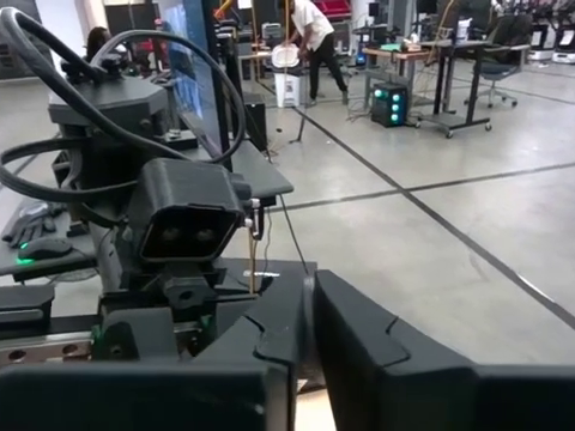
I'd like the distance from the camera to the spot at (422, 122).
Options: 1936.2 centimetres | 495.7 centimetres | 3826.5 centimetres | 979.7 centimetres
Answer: 495.7 centimetres
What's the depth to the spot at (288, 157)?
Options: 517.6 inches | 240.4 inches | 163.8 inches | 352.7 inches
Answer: 163.8 inches
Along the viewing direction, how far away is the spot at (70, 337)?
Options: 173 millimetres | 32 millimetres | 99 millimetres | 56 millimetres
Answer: 173 millimetres
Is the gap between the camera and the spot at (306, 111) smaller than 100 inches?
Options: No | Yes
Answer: No
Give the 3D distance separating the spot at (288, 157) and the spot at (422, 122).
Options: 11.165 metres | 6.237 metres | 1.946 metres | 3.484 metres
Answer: 1.946 metres
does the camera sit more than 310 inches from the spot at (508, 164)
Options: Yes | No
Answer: No
